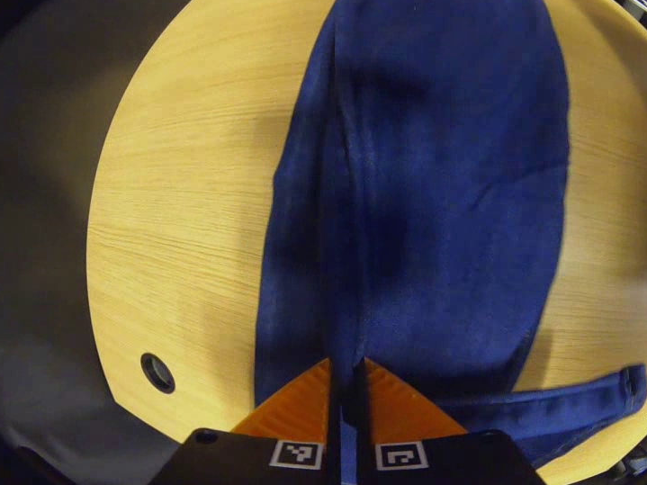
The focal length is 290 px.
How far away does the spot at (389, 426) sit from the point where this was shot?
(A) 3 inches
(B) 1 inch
A
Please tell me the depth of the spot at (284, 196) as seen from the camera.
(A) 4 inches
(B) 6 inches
B
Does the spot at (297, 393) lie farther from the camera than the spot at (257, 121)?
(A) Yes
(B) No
B
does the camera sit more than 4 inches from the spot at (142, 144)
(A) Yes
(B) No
A
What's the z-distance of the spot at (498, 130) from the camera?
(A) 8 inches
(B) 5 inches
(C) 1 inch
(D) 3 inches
B
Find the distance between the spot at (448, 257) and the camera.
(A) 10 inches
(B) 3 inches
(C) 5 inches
C
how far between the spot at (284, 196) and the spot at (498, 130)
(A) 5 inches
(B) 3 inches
A
